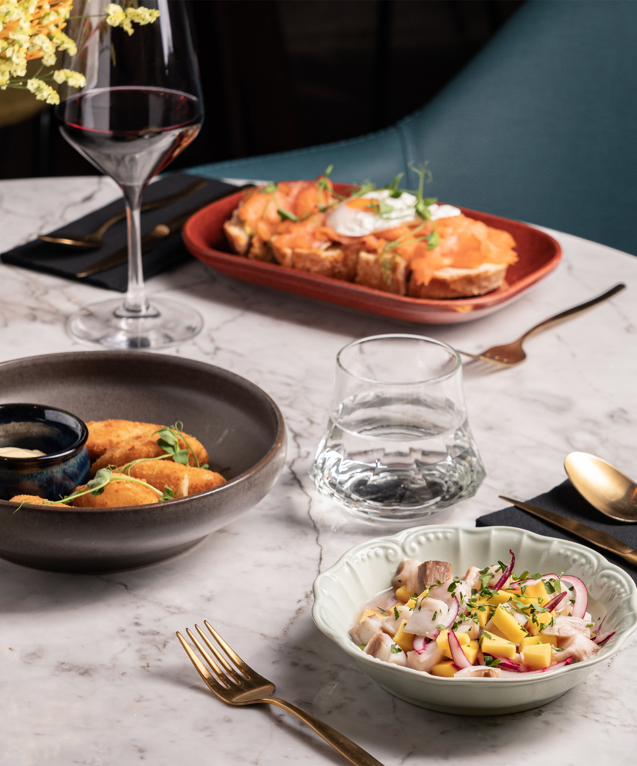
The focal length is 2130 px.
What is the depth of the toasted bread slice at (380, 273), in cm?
137.4
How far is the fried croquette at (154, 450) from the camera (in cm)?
112.1
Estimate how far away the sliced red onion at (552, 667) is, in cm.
99.5
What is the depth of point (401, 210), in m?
1.410
